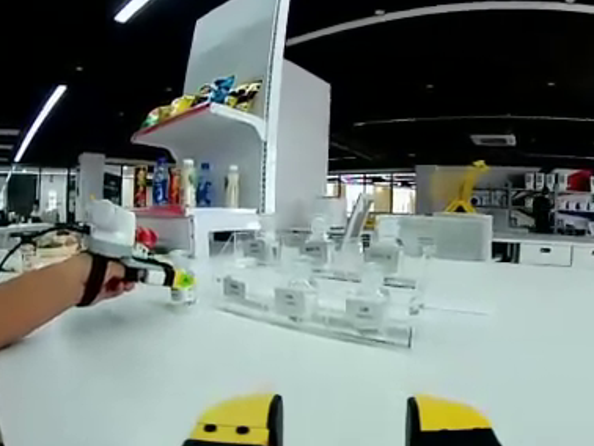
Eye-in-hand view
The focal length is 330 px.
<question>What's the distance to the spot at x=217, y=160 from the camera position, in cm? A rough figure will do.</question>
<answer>145 cm</answer>
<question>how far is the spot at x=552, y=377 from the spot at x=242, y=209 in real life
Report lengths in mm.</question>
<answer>1142 mm</answer>
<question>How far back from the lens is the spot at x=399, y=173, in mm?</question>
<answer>5333 mm</answer>
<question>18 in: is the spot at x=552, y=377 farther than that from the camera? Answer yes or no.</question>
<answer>no</answer>
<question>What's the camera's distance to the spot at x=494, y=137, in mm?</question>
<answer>4567 mm</answer>
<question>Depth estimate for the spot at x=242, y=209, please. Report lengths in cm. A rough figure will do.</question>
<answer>126 cm</answer>
